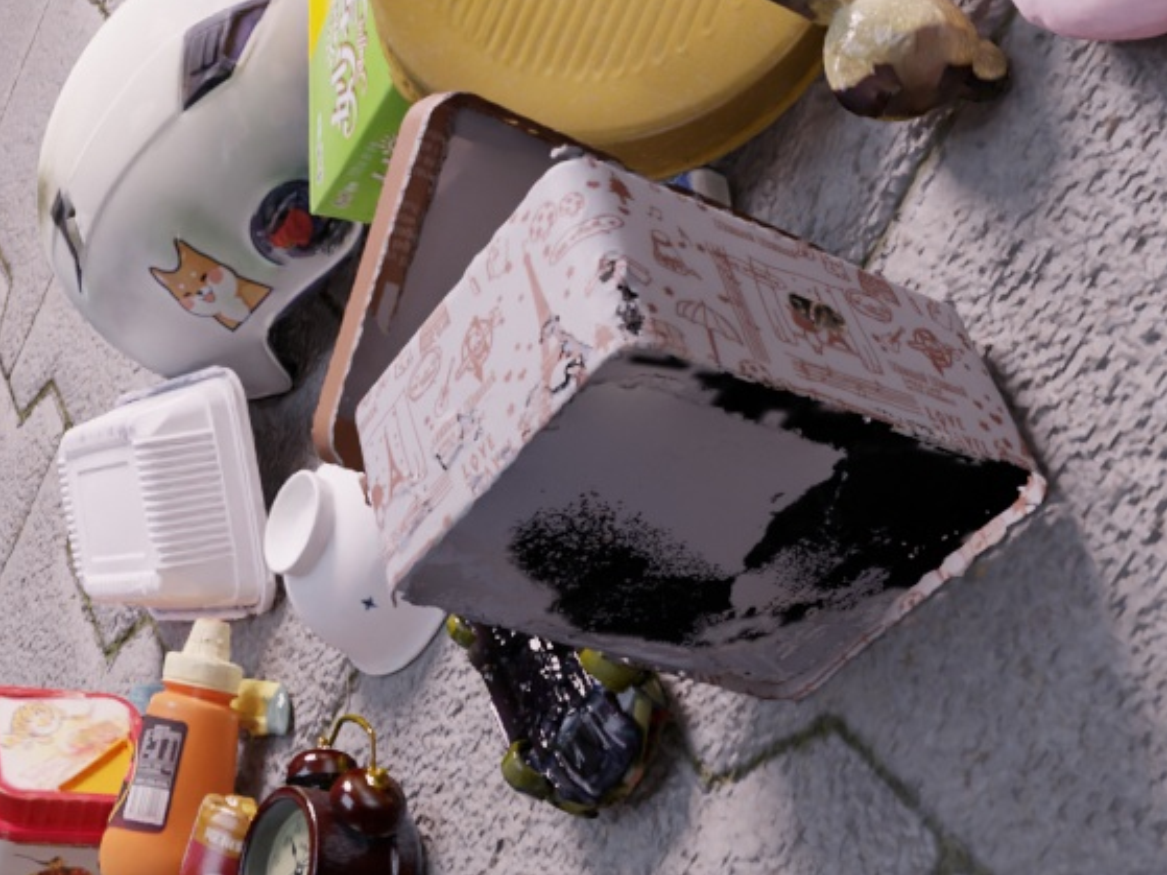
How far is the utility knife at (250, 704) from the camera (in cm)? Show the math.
Edges: (132, 703), (293, 704)
Real size parallel to the image plane ≈ 9.0 cm
Apparent size = √((293 − 132)² + (704 − 703)²) = 161 px
Focal length ≈ 1920 px
Depth = focal length × real size / apparent size = 1920 × 9.0 / 161 = 107.3 cm
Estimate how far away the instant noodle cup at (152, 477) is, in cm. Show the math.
Edges: (184, 374), (184, 619)
Real size parallel to the image plane ≈ 13.8 cm
Apparent size = 619 − 374 = 245 px
Depth = focal length × real size / apparent size = 1920 × 13.8 / 245 = 108.1 cm
